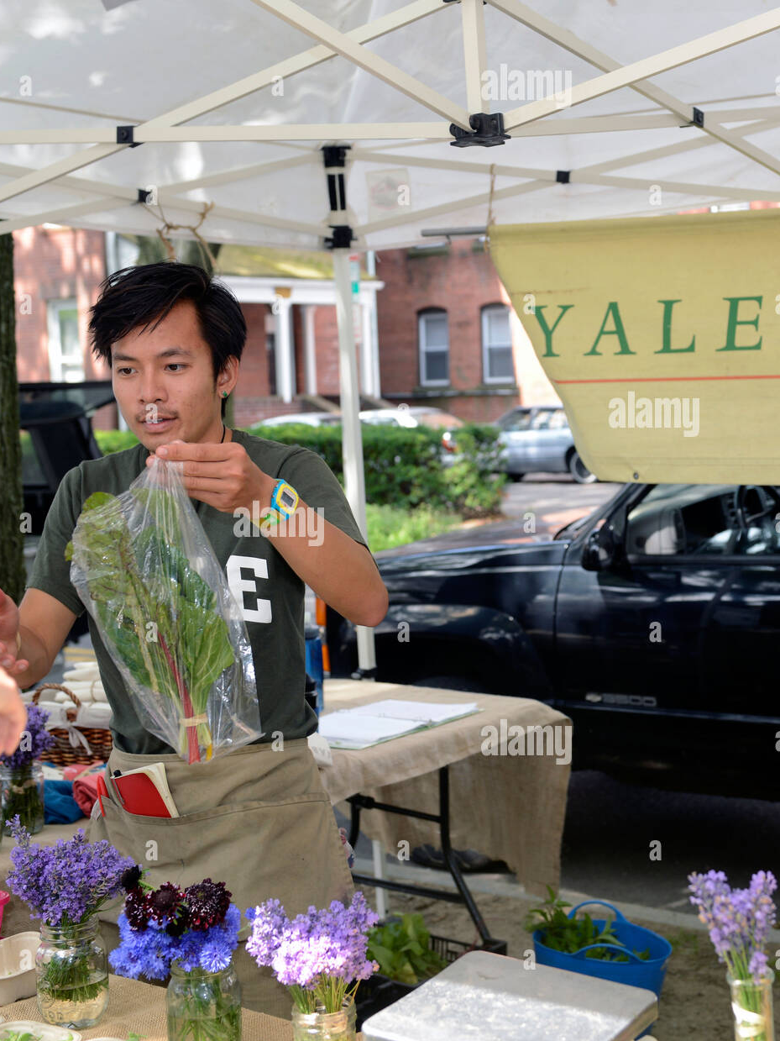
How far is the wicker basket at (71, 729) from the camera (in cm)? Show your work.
Edge pixels: (63, 684), (63, 766)
True span: about 25.1 cm
Span in pixels = 766 - 684 = 82 px
Focal length: about 1160 px
Distance from the camera = focal length * true span / span in pixels = 1160 * 25.1 / 82 = 355.1 cm
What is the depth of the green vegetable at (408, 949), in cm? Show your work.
Edge pixels: (387, 920), (421, 983)
True span: about 23.1 cm
Span in pixels = sqrt((421 - 387)^2 + (983 - 920)^2) = 72 px
Distance from the camera = focal length * true span / span in pixels = 1160 * 23.1 / 72 = 372.2 cm
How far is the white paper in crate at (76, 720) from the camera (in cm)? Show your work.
Edge pixels: (33, 693), (107, 726)
True span: about 25.2 cm
Span in pixels = sqrt((107 - 33)^2 + (726 - 693)^2) = 81 px
Distance from the camera = focal length * true span / span in pixels = 1160 * 25.2 / 81 = 360.9 cm
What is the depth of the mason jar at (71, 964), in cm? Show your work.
Edge pixels: (72, 924), (75, 1029)
True span: about 16.8 cm
Span in pixels = sqrt((75 - 72)^2 + (1029 - 924)^2) = 105 px
Distance from the camera = focal length * true span / span in pixels = 1160 * 16.8 / 105 = 185.6 cm
